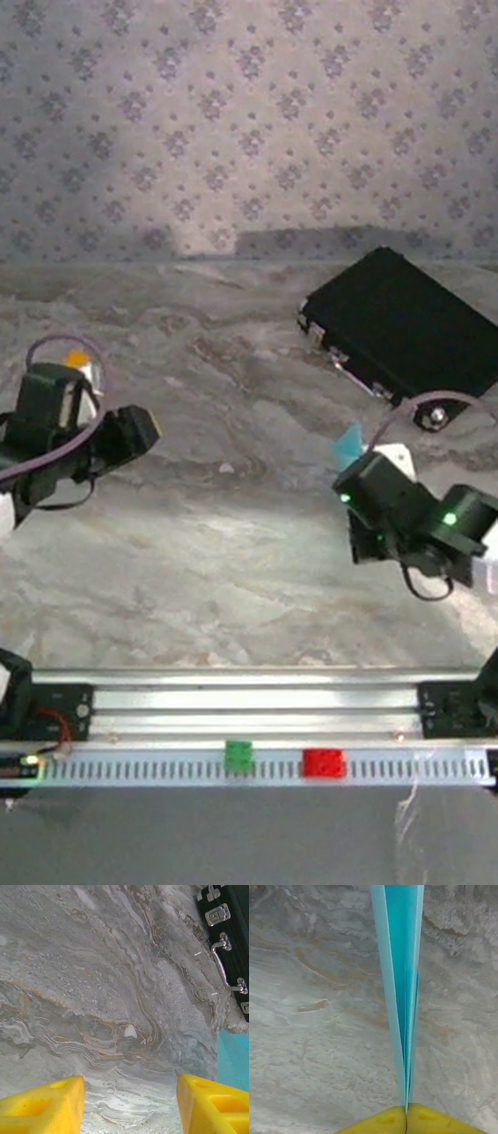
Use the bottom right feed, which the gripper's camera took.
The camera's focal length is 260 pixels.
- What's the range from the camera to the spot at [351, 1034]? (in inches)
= 8
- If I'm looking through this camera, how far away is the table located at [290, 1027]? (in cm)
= 21
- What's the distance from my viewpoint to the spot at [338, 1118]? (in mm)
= 196
